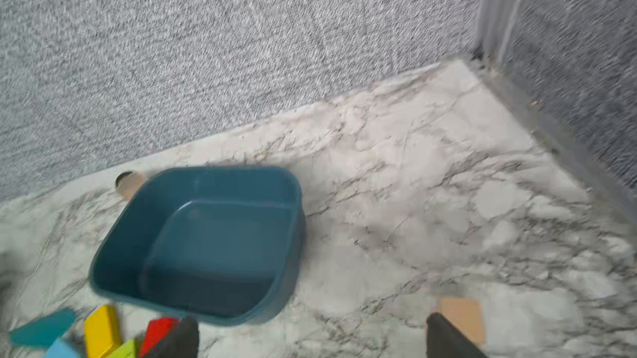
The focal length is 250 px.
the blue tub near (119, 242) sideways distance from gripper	0.250 m to the left
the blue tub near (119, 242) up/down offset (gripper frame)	0.114 m down
